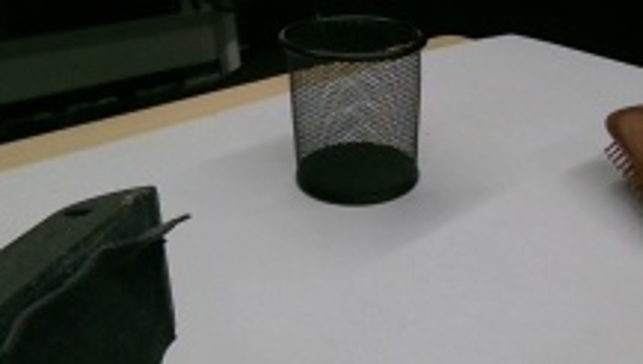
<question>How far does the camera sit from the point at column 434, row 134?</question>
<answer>51.3 centimeters</answer>
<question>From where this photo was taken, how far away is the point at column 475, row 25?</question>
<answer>116.1 centimeters</answer>
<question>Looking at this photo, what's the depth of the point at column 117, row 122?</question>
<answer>58.8 centimeters</answer>
